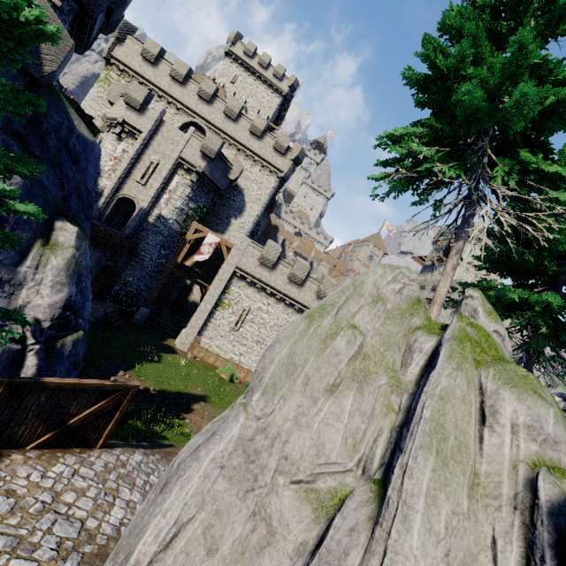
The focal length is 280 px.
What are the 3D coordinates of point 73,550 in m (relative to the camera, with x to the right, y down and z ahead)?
(-3.30, 4.22, 4.46)

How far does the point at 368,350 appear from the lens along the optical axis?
446 centimetres

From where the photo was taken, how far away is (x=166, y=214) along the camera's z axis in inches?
986

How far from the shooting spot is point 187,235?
948 inches

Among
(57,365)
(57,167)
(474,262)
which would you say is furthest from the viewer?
(474,262)

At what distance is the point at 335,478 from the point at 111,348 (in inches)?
668

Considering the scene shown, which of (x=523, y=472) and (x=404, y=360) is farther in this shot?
(x=404, y=360)

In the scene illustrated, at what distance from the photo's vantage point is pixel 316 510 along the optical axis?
3070 mm

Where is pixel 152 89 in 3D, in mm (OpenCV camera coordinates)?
(-12957, -19193, 28109)

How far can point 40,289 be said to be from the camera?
9.84 m

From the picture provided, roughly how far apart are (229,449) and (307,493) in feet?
3.28

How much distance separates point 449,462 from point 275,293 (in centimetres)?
2256

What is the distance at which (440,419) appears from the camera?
9.05ft

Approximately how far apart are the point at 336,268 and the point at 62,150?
65564mm

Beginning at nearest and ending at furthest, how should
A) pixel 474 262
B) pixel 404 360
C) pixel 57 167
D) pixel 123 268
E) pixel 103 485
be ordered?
pixel 404 360 < pixel 103 485 < pixel 57 167 < pixel 123 268 < pixel 474 262

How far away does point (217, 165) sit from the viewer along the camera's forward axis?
26266 mm

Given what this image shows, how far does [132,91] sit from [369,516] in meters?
30.3

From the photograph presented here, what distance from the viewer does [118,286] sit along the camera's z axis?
24297 mm

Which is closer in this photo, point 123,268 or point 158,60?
point 123,268

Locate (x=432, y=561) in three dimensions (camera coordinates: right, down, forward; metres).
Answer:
(1.09, 2.03, 2.07)

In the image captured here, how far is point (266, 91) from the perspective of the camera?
141 feet

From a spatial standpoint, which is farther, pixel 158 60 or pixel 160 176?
pixel 158 60

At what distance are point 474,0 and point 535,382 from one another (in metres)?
10.8
